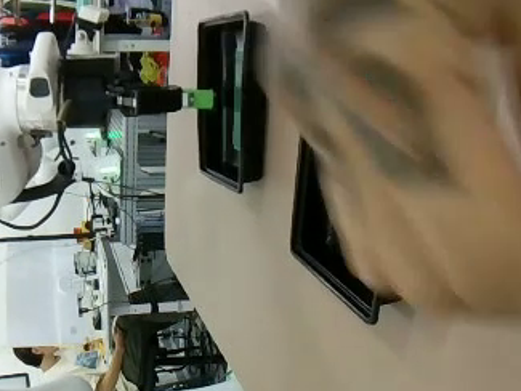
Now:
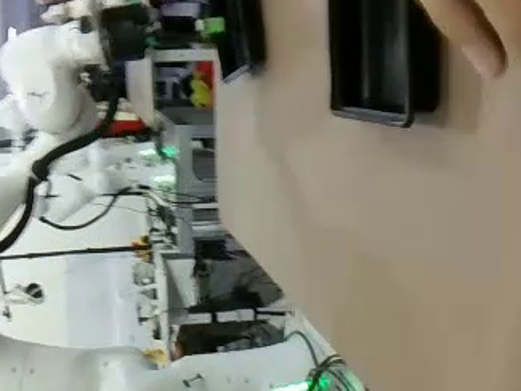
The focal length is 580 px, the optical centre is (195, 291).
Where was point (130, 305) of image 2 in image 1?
[71, 296]
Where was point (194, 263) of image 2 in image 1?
[136, 249]
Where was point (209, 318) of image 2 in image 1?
[150, 308]
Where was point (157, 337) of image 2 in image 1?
[98, 327]
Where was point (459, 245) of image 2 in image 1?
out of view
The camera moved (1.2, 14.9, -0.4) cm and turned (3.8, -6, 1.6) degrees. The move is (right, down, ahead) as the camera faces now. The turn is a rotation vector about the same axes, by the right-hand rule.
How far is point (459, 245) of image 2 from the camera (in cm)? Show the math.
Match in image 1: out of view, so can't triangulate
Depth by eye ≈ 35.9 cm
